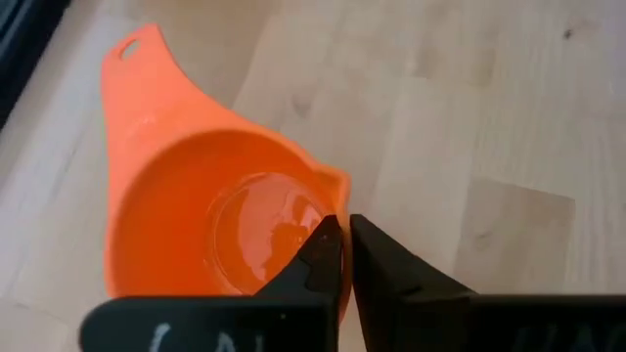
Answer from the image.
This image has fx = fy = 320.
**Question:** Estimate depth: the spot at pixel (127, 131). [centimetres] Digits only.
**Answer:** 10.8

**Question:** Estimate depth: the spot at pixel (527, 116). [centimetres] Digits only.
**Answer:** 16.2

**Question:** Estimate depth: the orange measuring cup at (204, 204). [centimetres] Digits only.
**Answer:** 12.6

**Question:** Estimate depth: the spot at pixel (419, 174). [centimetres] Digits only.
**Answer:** 16.3

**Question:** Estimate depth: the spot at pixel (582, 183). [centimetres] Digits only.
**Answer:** 15.0

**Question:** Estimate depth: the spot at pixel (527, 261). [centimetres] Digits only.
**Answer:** 14.6

